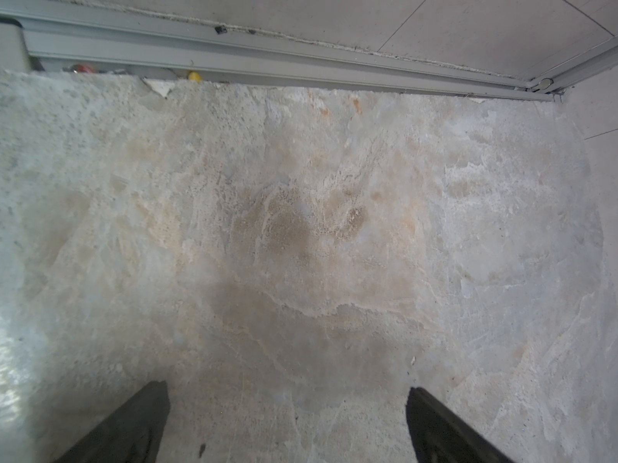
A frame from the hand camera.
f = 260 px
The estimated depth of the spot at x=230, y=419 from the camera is 0.106 metres.
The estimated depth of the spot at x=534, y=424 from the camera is 0.238 metres.
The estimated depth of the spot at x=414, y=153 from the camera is 0.198 metres.
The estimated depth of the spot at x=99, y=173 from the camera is 0.094 metres.
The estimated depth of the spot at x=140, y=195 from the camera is 0.100 metres.
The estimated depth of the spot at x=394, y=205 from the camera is 0.179 metres.
